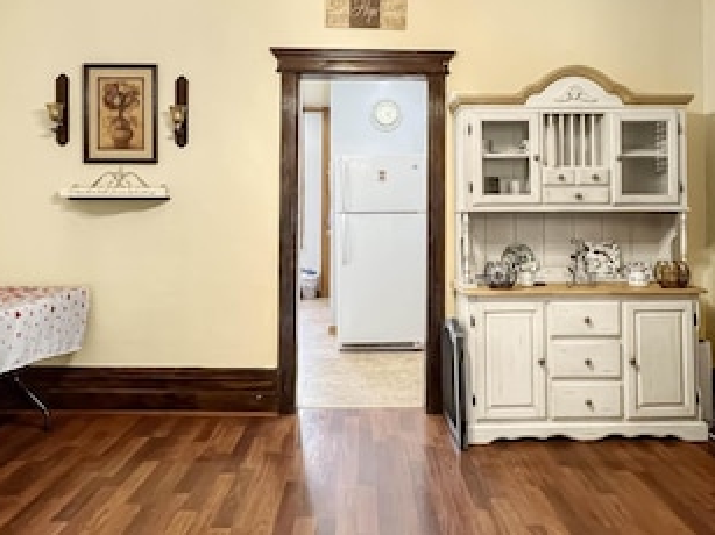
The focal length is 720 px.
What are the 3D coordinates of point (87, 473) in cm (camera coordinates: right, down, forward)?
(-122, 91, 347)

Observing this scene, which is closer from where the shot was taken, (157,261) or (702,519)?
(702,519)

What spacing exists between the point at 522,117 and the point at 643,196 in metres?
0.78

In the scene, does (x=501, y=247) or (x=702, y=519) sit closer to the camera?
(x=702, y=519)

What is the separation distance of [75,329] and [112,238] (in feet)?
1.78

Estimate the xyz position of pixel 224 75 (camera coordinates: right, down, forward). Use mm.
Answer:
(-779, -1140, 4152)

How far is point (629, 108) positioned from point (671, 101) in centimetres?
23

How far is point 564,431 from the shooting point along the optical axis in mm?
3806

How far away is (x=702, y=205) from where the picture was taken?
13.7ft

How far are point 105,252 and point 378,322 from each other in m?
2.63

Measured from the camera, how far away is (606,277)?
13.2 feet

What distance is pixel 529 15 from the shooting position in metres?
4.11

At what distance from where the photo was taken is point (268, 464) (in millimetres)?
3574

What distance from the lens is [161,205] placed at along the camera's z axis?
4.25 metres

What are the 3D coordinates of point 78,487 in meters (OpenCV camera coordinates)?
(-1.21, 0.93, 3.31)

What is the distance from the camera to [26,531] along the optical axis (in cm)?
289

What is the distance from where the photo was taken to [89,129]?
13.7ft

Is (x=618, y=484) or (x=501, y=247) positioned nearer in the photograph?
(x=618, y=484)

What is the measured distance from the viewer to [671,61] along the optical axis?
13.6 feet

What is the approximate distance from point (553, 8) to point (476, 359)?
211 cm

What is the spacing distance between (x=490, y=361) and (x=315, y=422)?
3.57ft
